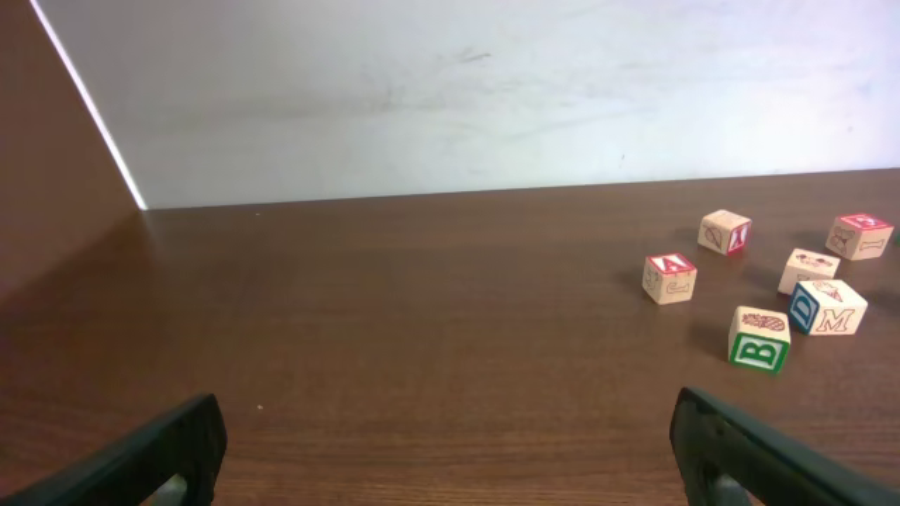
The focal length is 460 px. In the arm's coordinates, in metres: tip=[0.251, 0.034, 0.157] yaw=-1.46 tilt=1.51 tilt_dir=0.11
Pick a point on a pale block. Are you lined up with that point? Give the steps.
Pale block: at (826, 311)
Spot straight below the gripper: below the image
Offset right in the image ~ 0.257 m
Offset up in the image ~ 0.193 m
Image right, in the arm's axes = (cos(yaw), sin(yaw)) = (cos(-1.46), sin(-1.46)) = (0.111, -0.994)
Image up, in the arm's axes = (-sin(yaw), cos(yaw)) = (0.994, 0.111)
Move = offset right * image right + offset up * image up = 0.257 * (0.111, -0.994) + 0.193 * (0.994, 0.111) = (0.220, -0.234) m
Goal = tip + move = (0.251, 0.034) + (0.220, -0.234) = (0.471, -0.200) m
Distance to move = sqrt(0.220**2 + (-0.234)**2) = 0.321 m
Lined up (within 0.02 m)? 0.321 >= 0.02, so no
